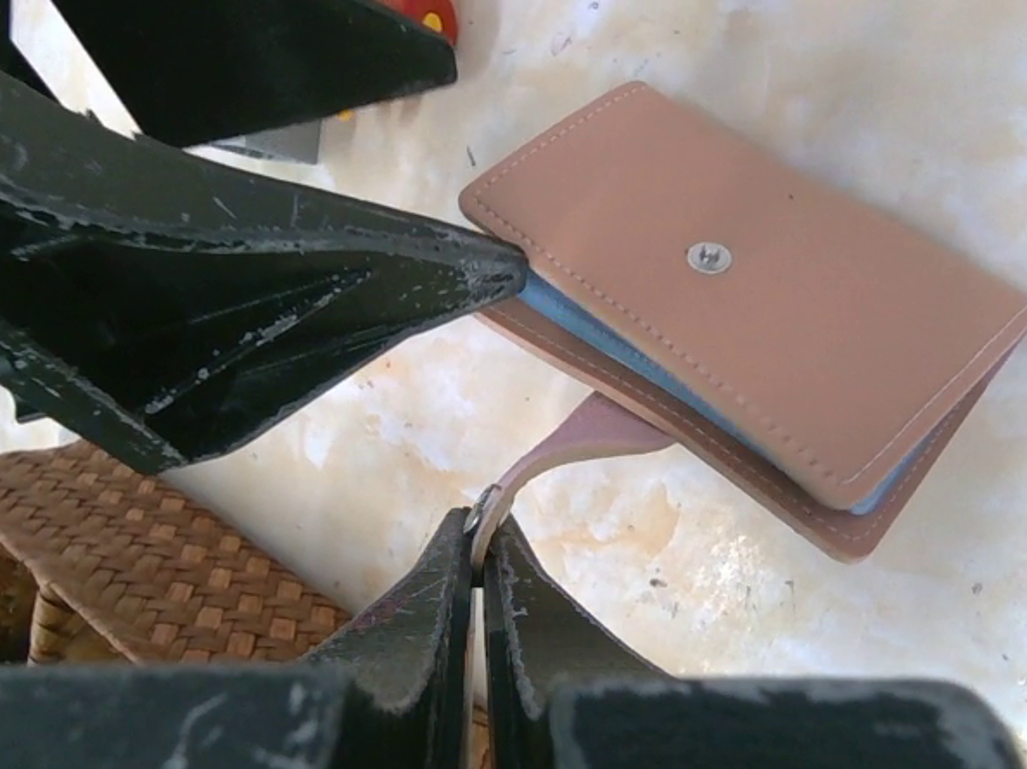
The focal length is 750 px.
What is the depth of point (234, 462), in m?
0.313
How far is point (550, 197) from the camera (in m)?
0.162
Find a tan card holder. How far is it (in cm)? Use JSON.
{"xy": [768, 318], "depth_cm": 14.3}
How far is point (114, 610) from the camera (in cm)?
24.1
